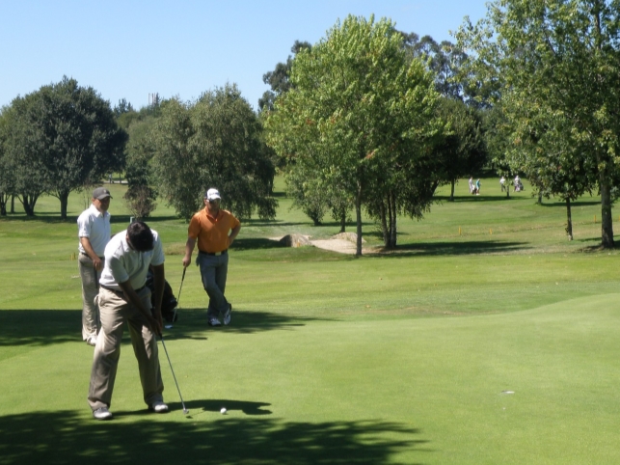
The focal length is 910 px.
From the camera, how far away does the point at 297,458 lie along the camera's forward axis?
6890mm

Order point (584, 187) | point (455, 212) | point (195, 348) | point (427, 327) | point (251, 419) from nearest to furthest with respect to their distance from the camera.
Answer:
point (251, 419), point (195, 348), point (427, 327), point (584, 187), point (455, 212)

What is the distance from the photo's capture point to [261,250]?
5341 centimetres

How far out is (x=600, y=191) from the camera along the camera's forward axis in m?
44.0

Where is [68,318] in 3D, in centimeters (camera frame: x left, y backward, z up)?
(447, -1685, -160)

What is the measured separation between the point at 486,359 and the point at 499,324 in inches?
139

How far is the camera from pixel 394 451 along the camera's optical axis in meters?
7.06

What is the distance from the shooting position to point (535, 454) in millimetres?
7014

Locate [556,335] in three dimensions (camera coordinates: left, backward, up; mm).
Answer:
(-3451, -12793, -1436)

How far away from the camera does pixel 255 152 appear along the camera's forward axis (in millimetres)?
61147

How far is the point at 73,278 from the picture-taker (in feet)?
110

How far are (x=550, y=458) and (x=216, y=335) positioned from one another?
7311 millimetres

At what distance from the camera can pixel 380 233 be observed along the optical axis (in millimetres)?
58121

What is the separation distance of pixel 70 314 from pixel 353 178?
3036 cm

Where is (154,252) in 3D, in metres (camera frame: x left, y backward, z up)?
(1.47, -8.60, -0.19)

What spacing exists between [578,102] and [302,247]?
1797cm

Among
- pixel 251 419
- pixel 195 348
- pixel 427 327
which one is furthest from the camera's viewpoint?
pixel 427 327

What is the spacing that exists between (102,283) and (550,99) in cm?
3444

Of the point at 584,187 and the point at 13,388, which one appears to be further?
the point at 584,187

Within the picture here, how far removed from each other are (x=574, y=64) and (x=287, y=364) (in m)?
32.3

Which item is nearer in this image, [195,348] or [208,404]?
[208,404]

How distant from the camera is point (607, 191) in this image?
139 ft

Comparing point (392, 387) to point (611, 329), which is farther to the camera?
point (611, 329)
